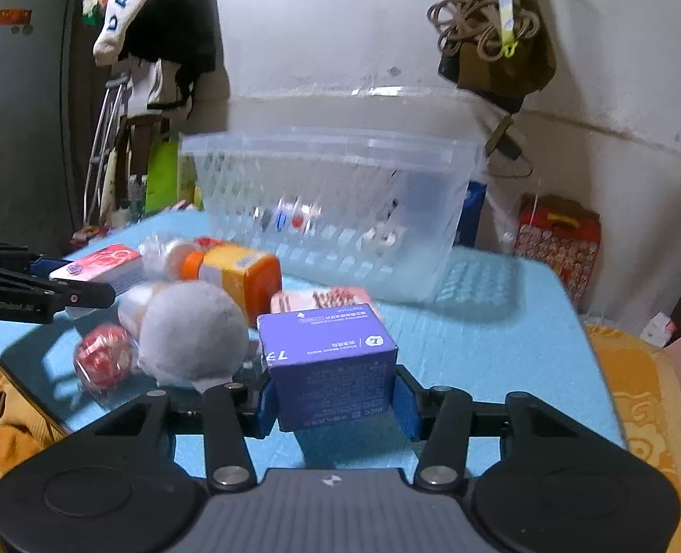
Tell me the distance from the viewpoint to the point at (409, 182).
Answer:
23.1 centimetres
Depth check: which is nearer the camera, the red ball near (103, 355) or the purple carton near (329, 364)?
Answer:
the purple carton
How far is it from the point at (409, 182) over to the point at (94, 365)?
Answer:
22.9 centimetres
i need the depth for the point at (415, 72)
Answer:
89.6 centimetres
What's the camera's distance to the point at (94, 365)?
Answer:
16.0 centimetres
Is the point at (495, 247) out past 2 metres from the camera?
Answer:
no
